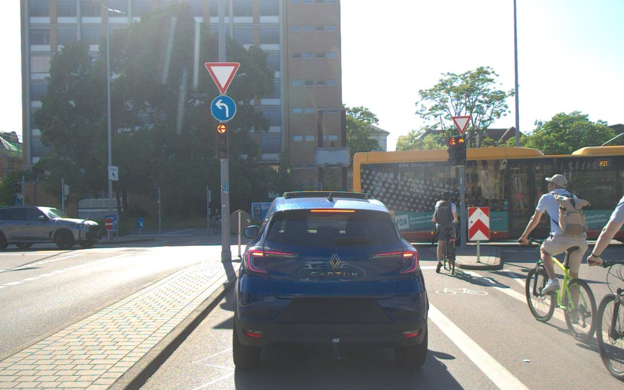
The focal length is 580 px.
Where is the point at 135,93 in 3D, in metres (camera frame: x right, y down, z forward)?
(-15.03, -8.29, 49.71)

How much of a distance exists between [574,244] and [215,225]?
45438 mm

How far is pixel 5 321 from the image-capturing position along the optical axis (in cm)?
772

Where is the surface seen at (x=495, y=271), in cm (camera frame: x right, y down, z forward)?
(403, 161, 1257)

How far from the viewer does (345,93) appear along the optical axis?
3114 inches

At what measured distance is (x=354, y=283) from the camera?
4.85 m

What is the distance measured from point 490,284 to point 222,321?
17.9 feet

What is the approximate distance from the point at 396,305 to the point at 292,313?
0.88 meters

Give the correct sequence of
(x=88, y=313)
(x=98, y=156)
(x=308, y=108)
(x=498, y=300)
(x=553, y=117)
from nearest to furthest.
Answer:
1. (x=88, y=313)
2. (x=498, y=300)
3. (x=553, y=117)
4. (x=98, y=156)
5. (x=308, y=108)

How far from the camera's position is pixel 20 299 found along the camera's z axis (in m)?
9.54

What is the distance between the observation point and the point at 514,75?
25420mm

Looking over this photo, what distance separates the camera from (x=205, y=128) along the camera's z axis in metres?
52.2

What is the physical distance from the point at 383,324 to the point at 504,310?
3.98 meters

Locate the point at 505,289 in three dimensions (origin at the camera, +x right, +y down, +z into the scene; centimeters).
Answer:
(342, 158, 1009)

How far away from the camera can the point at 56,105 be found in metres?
50.5

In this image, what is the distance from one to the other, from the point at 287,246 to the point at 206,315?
3.13 metres

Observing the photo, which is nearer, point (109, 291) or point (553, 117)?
point (109, 291)

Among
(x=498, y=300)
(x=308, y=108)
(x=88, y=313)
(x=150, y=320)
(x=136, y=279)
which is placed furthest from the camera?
(x=308, y=108)

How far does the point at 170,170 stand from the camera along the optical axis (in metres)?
50.4

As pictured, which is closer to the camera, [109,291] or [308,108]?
[109,291]

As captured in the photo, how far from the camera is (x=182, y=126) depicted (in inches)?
1977

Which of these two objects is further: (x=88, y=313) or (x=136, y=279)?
(x=136, y=279)

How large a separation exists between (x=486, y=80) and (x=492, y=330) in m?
63.0
